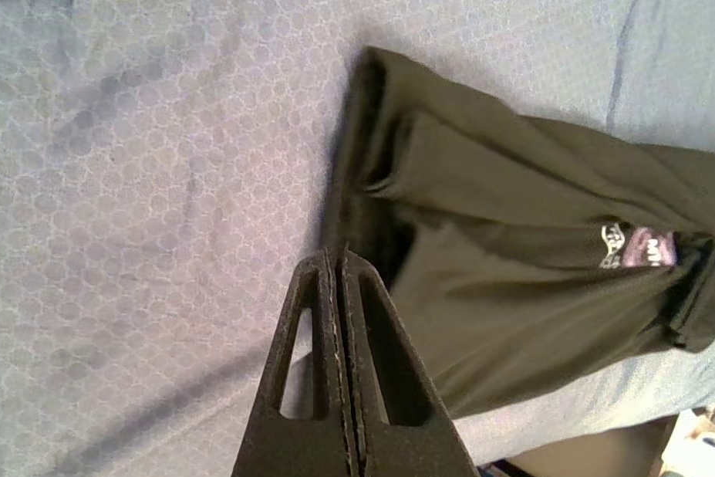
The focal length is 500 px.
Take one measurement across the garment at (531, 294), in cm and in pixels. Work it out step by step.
True span ≈ 19.5 cm
Edges: (498, 405), (581, 127)
Span in the image = √((581 − 498)² + (405 − 127)²) = 290 px
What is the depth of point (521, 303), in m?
0.333
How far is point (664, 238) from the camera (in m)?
0.421
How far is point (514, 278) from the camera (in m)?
0.321
